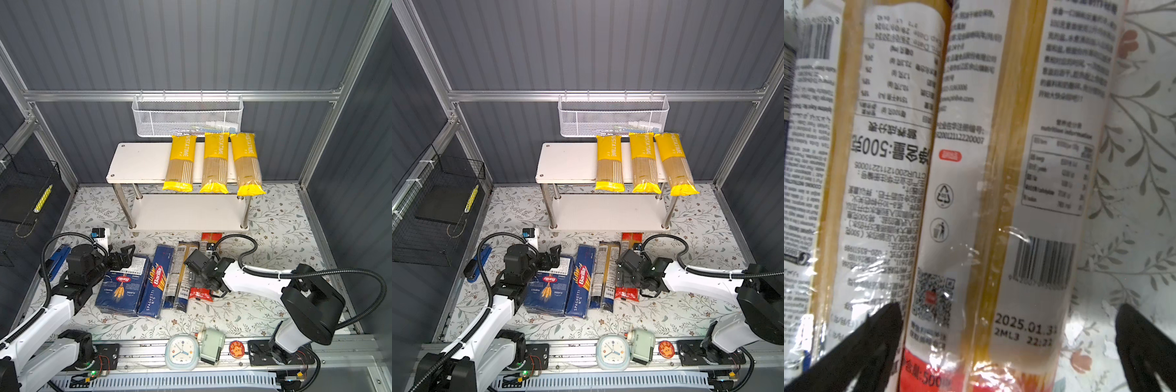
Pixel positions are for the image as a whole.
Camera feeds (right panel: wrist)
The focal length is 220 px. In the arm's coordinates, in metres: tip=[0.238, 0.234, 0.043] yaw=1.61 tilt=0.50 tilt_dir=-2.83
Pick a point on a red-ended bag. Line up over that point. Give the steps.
Red-ended bag: pixel (1011, 152)
Where the gripper would land: (1007, 310)
Gap right in the image ≈ 0.003 m
Gap up in the image ≈ 0.066 m
Image right, in the arm's axes = (cos(yaw), sin(yaw)) = (cos(1.61), sin(1.61)) = (-0.039, 0.999)
Image up, in the arm's axes = (-sin(yaw), cos(yaw)) = (-0.999, -0.039)
Move = gap right · image right + gap up · image up = 0.003 · (-0.039, 0.999) + 0.066 · (-0.999, -0.039) = (-0.066, 0.000) m
New position = tip + move = (0.238, 0.234) + (-0.066, 0.000) = (0.172, 0.234) m
Length of the move = √((-0.066)² + 0.000²) = 0.066 m
Already lined up (within 0.02 m)? 0.066 ≥ 0.02, so no
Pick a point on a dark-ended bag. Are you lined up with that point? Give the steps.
Dark-ended bag: pixel (889, 101)
Where the gripper would land: (1007, 310)
Gap right in the image ≈ -0.057 m
Gap up in the image ≈ 0.090 m
Image right, in the arm's axes = (cos(yaw), sin(yaw)) = (cos(1.61), sin(1.61)) = (-0.039, 0.999)
Image up, in the arm's axes = (-sin(yaw), cos(yaw)) = (-0.999, -0.039)
Move = gap right · image right + gap up · image up = -0.057 · (-0.039, 0.999) + 0.090 · (-0.999, -0.039) = (-0.088, -0.060) m
New position = tip + move = (0.238, 0.234) + (-0.088, -0.060) = (0.150, 0.174) m
Length of the move = √((-0.088)² + (-0.060)²) = 0.107 m
Lined up (within 0.02 m)? 0.107 ≥ 0.02, so no
